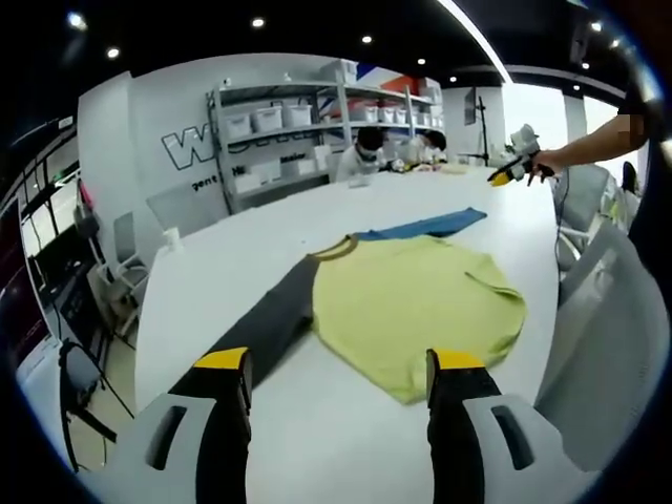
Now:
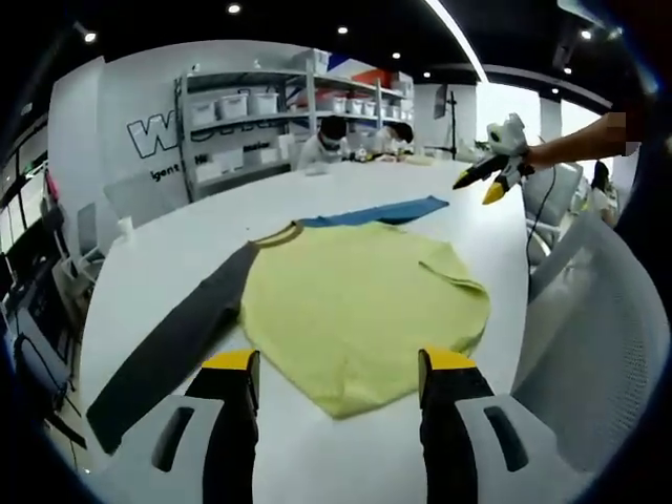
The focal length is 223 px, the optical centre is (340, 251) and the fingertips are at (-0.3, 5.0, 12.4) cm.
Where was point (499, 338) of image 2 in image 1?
[532, 339]
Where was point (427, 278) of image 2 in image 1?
[473, 287]
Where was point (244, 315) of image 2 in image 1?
[317, 322]
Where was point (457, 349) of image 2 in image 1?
[496, 348]
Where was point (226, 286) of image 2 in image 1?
[294, 296]
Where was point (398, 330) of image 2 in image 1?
[451, 332]
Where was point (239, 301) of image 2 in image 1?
[312, 310]
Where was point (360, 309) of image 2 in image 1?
[419, 315]
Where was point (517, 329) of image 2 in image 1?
[547, 332]
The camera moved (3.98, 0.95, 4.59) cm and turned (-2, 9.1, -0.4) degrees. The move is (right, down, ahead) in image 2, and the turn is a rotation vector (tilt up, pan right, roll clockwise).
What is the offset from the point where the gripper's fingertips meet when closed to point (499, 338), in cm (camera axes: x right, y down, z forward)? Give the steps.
Match in image 1: (532, 339)
Lens distortion: too large to triangulate
Depth ≈ 20.3 cm
Right of the camera ≈ 19.2 cm
Down from the camera ≈ 10.5 cm
Offset = (right, down, depth) − fingertips = (19.2, 10.5, 20.3) − (-0.3, 5.0, 12.4) = (19.5, 5.5, 7.9) cm
Is that point where the fingertips would close? no
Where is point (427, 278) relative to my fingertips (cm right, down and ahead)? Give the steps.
Match in image 1: (473, 287)
Lens distortion: too large to triangulate
Depth ≈ 31.5 cm
Right of the camera ≈ 13.1 cm
Down from the camera ≈ 4.1 cm
Offset = (right, down, depth) − fingertips = (13.1, 4.1, 31.5) − (-0.3, 5.0, 12.4) = (13.4, -0.9, 19.1) cm
Is that point where the fingertips would close? no
